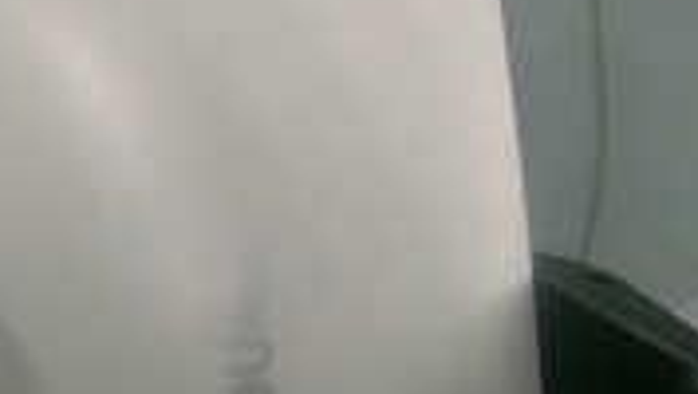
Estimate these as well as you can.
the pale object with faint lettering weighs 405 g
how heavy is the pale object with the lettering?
405 g
Along the optical axis, what's the offset from the spot at [183, 360] to the spot at [640, 116]? Use cm. Round it.
9 cm
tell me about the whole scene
a smooth, pale surface fills most of the view, very close to the camera and blurry, with some faint grey lettering running sideways near the bottom. to the right there's a dull grey-green background with a thin cord-like line running down it, and a dark angular shape sits in the lower corner.
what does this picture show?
it's a blurry close-up of a pale, smooth object with faint sideways lettering, in front of a grey-green background with a dark angular part at the lower right.
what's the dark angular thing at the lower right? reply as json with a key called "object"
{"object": "unclear, a dark blocky part with a slanted top edge"}
Using depth, how far is the spot seen at [242, 206] from the spot at [404, 356]? Use cm. Round it.
2 cm
